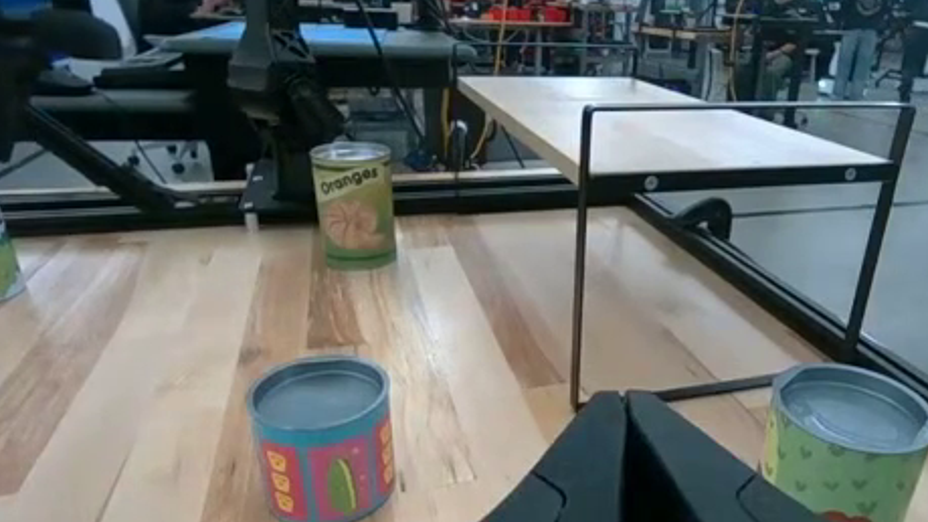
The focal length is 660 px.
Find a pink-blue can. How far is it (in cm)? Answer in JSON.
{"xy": [322, 438], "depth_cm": 28.8}
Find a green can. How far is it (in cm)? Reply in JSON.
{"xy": [848, 450], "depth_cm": 25.0}
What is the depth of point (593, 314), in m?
0.53
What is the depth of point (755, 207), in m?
3.77
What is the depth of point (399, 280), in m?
0.57
